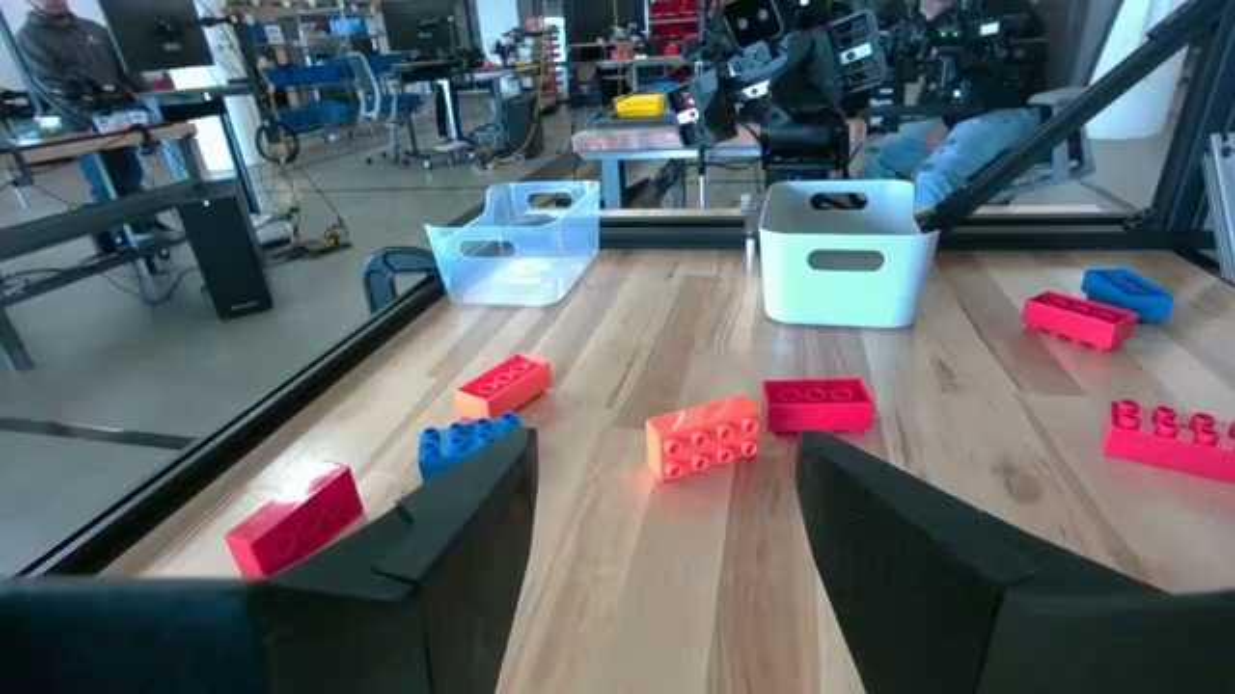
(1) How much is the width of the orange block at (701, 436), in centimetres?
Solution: About 3.6 centimetres.
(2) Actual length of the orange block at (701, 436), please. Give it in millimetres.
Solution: About 66 millimetres.
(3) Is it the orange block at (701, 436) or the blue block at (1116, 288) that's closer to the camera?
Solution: The orange block.
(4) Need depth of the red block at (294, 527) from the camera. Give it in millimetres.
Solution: About 312 millimetres.
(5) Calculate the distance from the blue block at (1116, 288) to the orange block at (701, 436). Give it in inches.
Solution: About 15.9 inches.
